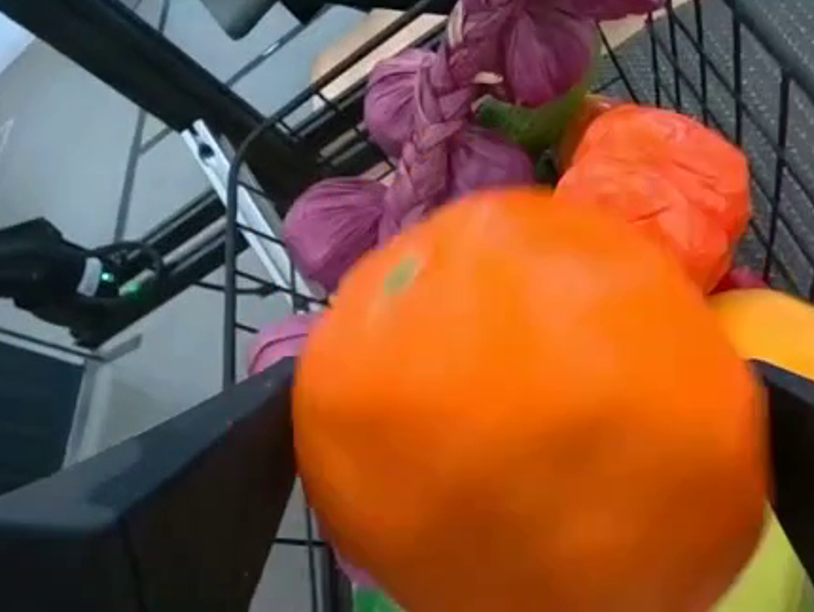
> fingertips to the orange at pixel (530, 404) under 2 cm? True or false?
false
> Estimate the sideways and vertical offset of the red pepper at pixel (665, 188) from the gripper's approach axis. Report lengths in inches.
1.7 in to the right, then 0.8 in up
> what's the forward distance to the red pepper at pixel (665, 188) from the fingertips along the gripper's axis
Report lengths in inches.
2.7 in
